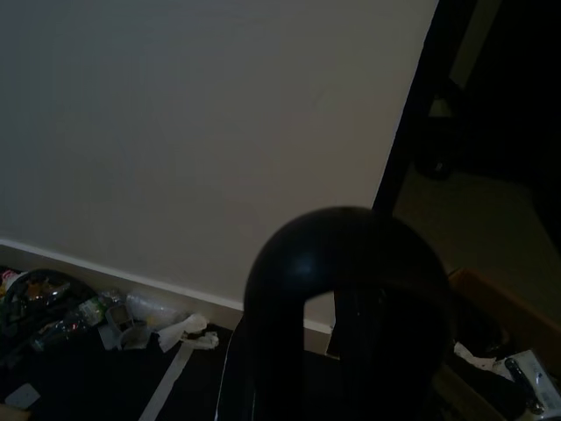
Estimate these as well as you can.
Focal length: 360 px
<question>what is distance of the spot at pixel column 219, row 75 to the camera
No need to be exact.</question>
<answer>~46 cm.</answer>
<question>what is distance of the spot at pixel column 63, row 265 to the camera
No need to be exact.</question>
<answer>~76 cm.</answer>
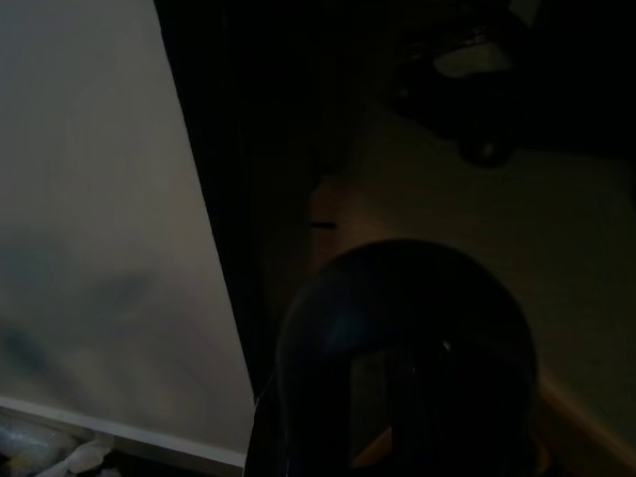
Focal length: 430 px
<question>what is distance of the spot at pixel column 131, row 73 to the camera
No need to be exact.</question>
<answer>~20 cm.</answer>
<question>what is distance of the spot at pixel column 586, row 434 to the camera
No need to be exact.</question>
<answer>~50 cm.</answer>
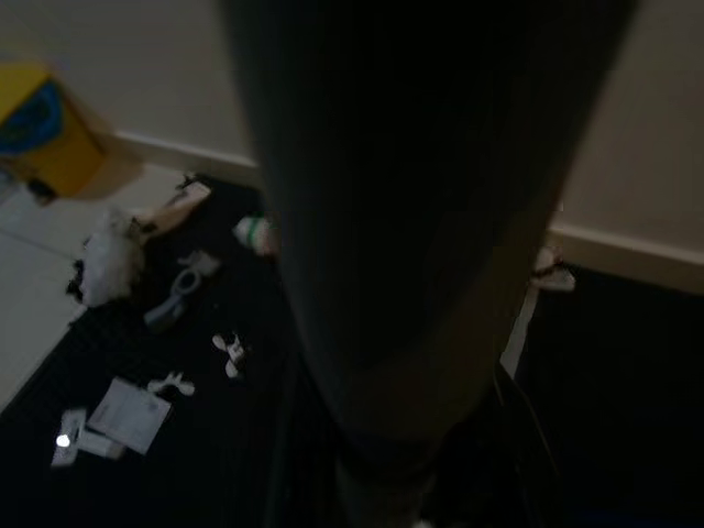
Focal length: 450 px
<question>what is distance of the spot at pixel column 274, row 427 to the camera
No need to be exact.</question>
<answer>~6 cm.</answer>
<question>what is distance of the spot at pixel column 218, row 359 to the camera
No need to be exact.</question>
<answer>~75 cm.</answer>
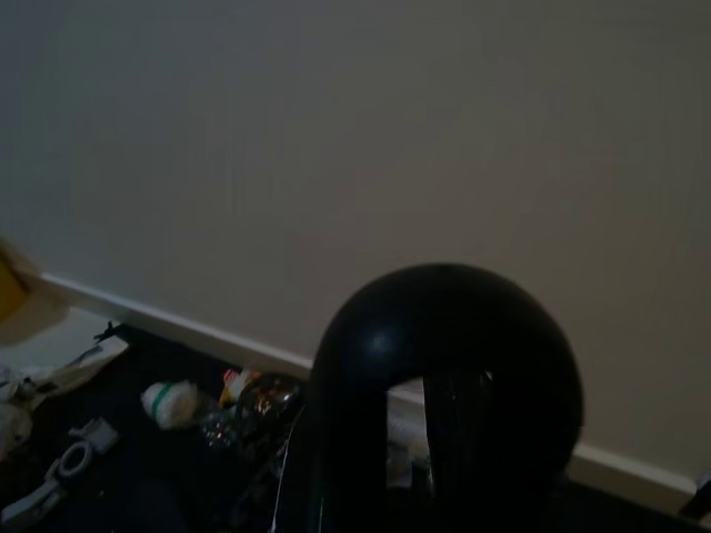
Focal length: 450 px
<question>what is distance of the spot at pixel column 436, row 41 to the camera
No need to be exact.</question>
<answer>~34 cm.</answer>
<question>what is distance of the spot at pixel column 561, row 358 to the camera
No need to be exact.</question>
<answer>~6 cm.</answer>
